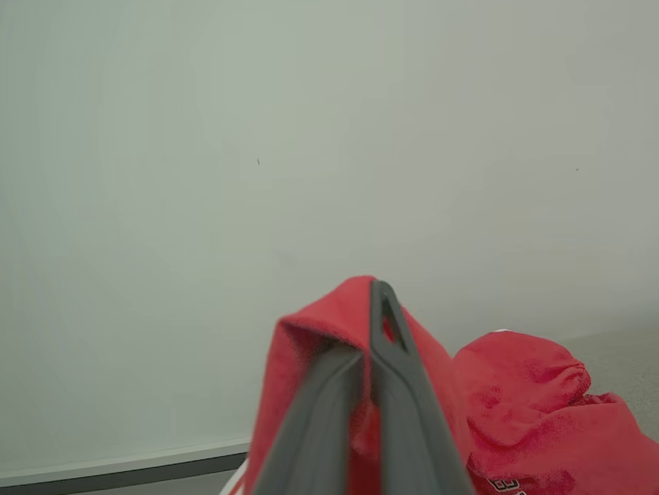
From the viewpoint of this photo, pixel (599,305) is 697 mm away.
Comparing how far pixel (425,80) and pixel (230,329) are from the camera, the nearer is pixel (425,80).
The distance from the camera to pixel (418,242) comes out to 655 mm.
